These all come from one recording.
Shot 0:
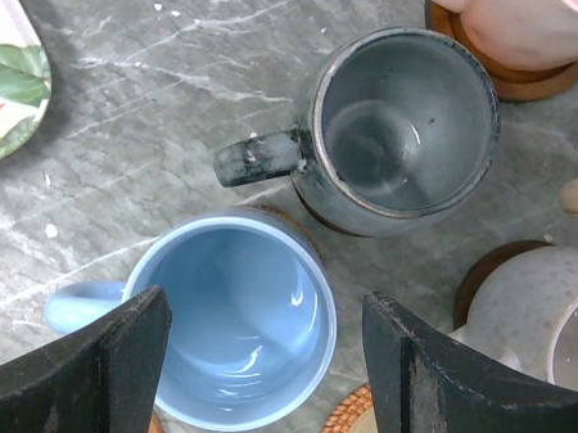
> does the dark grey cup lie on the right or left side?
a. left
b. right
b
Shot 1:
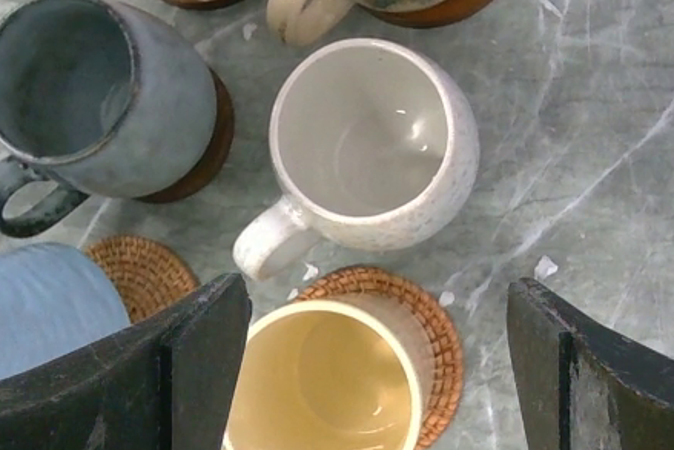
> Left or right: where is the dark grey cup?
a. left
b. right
a
